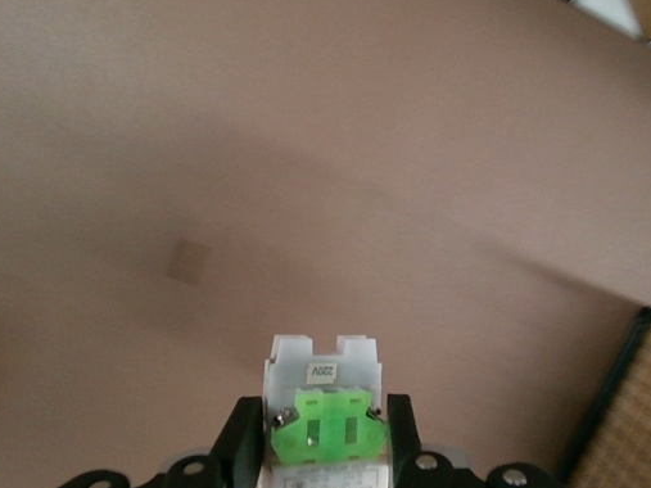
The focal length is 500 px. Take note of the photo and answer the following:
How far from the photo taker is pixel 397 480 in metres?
0.110

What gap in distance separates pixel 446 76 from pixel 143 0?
8.45 inches

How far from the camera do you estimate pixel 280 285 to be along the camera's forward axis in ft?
1.186

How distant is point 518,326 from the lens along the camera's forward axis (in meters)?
0.360

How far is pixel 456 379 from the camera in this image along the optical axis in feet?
1.199

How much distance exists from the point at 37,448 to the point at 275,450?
319 millimetres

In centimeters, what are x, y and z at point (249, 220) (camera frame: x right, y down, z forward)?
(-5.3, -1.7, 35.7)

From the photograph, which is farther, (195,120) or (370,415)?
(195,120)

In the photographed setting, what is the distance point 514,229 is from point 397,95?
127 millimetres

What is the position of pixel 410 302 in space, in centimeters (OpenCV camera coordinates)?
(6.2, 4.2, 36.0)

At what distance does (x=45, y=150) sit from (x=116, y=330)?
0.136 meters

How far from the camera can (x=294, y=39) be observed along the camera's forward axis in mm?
343

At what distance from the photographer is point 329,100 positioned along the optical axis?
34.6 centimetres

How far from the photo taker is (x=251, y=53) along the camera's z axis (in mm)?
345

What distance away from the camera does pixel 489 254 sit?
1.164 ft

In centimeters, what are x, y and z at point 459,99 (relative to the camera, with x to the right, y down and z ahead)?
(9.4, -10.2, 34.4)

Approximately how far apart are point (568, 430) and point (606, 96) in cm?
24.9

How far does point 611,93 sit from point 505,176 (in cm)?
9.7

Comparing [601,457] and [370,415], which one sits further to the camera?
[601,457]

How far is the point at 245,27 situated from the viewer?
0.343m
